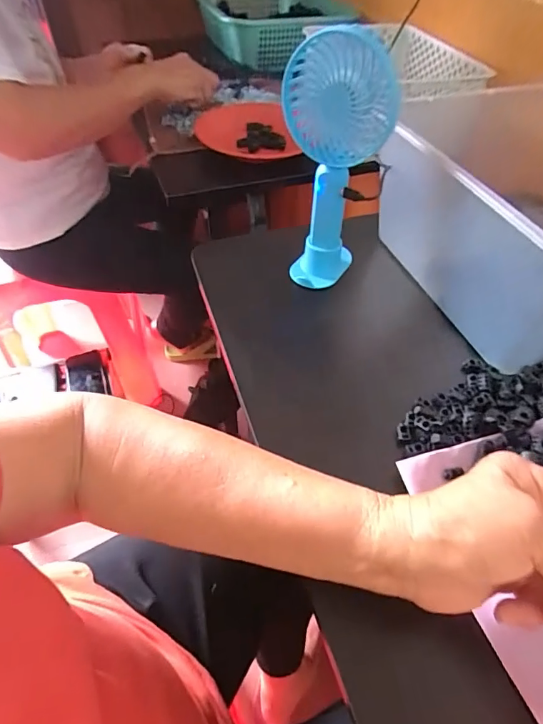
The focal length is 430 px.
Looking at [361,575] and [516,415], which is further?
[516,415]

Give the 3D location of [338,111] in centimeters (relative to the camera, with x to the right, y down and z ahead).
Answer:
(5.9, -22.1, 38.4)

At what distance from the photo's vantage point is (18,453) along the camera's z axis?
0.849 ft

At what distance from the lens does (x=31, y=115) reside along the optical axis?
1.898ft

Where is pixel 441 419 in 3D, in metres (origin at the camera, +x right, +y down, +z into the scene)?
(0.140, 0.048, 0.355)

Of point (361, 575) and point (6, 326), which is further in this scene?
point (6, 326)

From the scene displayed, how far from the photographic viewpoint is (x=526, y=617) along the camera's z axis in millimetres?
226

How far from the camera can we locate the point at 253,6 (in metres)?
1.124

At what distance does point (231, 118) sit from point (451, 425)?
0.638 m

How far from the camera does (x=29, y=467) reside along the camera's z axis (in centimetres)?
26.5

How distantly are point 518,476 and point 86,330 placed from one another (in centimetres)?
144.8

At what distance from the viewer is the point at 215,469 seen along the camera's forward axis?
0.861 ft

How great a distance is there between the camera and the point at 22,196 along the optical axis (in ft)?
2.558

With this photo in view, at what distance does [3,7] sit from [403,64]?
2.160 feet

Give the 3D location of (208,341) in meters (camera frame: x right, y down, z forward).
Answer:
(-0.193, -0.063, 1.347)

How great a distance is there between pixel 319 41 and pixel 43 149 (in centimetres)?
43.8

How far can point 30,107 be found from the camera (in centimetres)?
57.4

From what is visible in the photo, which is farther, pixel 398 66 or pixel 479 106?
pixel 398 66

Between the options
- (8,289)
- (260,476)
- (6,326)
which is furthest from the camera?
(6,326)

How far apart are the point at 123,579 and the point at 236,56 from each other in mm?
1068

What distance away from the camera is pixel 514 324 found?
0.435m

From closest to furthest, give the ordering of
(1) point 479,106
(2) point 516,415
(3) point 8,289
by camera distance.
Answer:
(2) point 516,415 < (1) point 479,106 < (3) point 8,289

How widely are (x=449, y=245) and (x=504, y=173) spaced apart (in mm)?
210
